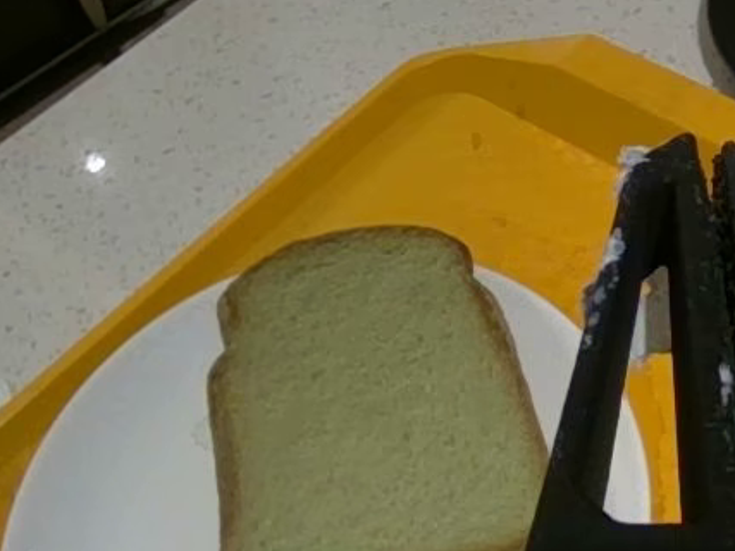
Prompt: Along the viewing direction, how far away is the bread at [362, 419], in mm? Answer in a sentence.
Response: The camera sees the bread at [362, 419] at a depth of 369 mm.

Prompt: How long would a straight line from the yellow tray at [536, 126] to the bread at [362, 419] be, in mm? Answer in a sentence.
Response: A straight line from the yellow tray at [536, 126] to the bread at [362, 419] would be 162 mm long.

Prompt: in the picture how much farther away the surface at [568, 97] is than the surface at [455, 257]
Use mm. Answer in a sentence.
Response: The front-to-back separation from the surface at [455, 257] back to the surface at [568, 97] is 60 mm.

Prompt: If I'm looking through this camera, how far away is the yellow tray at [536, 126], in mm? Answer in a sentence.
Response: Along the camera's viewing axis, the yellow tray at [536, 126] is 464 mm out.

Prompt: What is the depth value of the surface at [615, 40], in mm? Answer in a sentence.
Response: The estimated depth of the surface at [615, 40] from the camera is 491 mm.

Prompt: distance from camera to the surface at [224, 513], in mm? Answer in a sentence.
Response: The image puts the surface at [224, 513] at a depth of 363 mm.

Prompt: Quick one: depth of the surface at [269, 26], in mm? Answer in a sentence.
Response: Measured from the camera, the surface at [269, 26] is 532 mm away.

